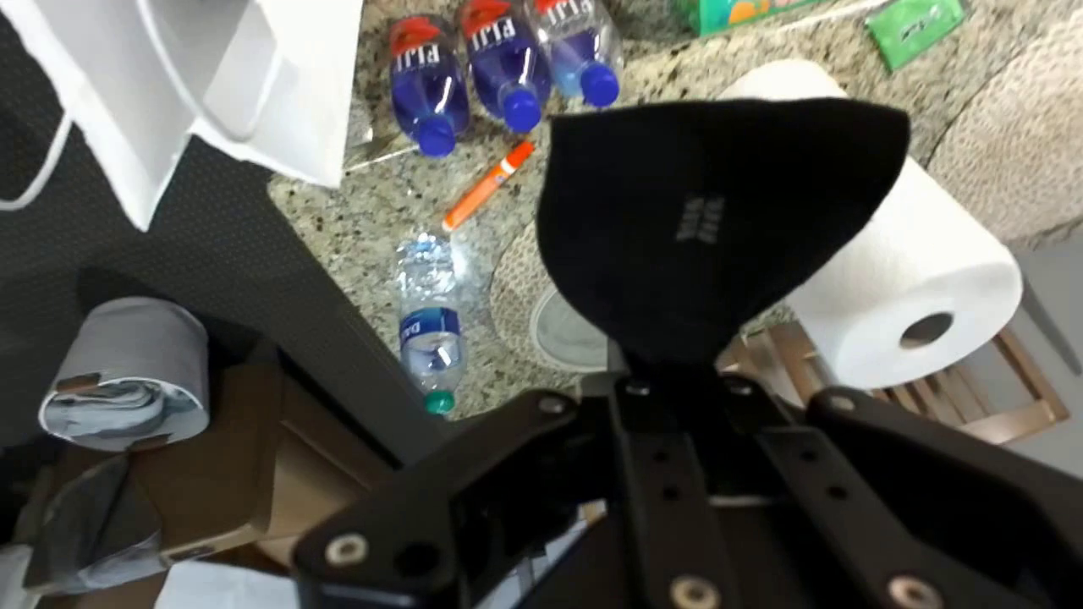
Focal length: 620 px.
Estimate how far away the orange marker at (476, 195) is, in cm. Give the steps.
Real span ≈ 12.3 cm
Edge pixels: (443, 227), (531, 142)
Span in pixels = √((531 − 443)² + (227 − 142)²) = 122 px
Depth = focal length × real span / span in pixels = 620 × 12.3 / 122 = 62.5 cm
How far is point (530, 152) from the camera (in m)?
0.589
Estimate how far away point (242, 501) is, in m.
1.639
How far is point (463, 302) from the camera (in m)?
0.732
